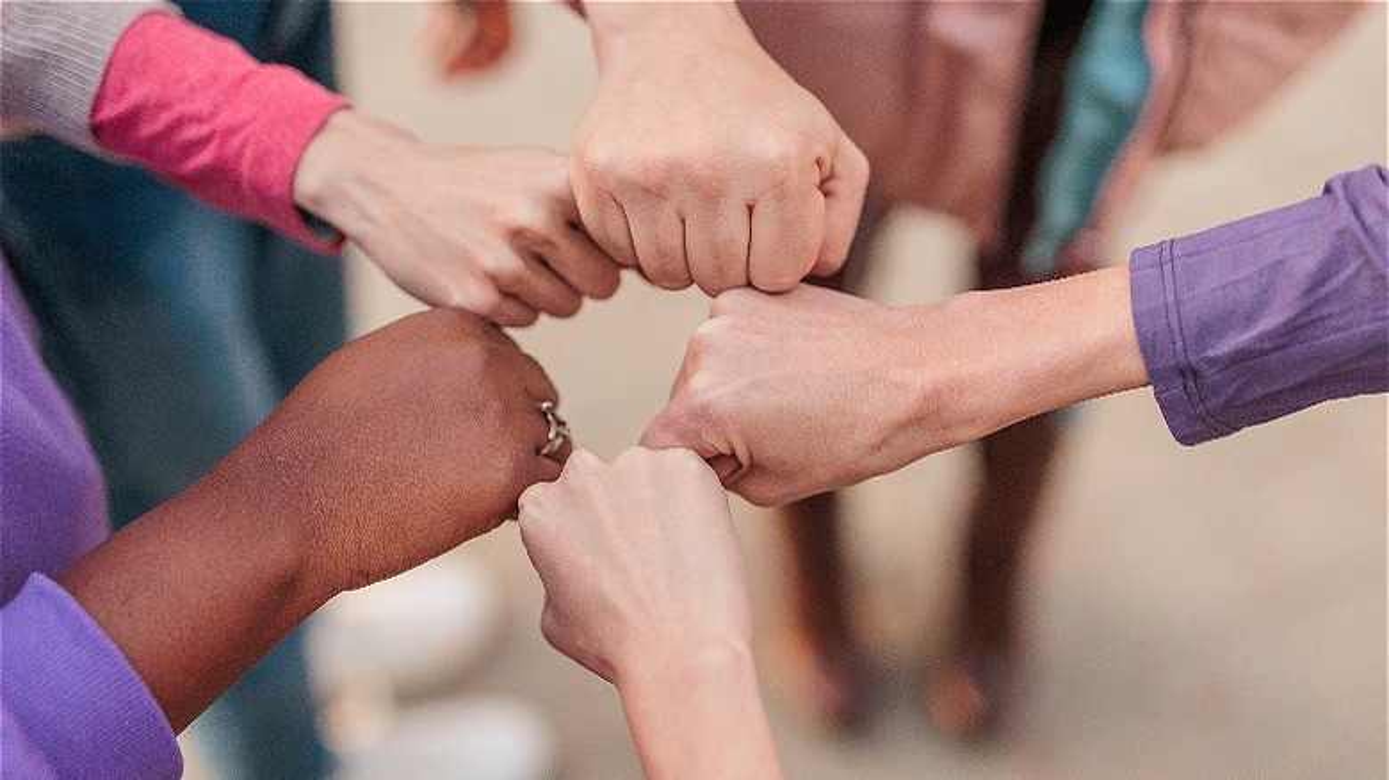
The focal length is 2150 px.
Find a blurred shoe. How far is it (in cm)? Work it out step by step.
Pixel: (406, 631)
Endpoints: (308, 661), (499, 601)
Apparent size = √((499 - 308)² + (661 - 601)²) = 200 px
True size ≈ 20.0 cm
Distance = focal length × true size / apparent size = 2150 × 20.0 / 200 = 215.0 cm
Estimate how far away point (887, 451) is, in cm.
144.1
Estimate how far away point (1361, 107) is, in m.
2.620
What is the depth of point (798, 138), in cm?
141.4
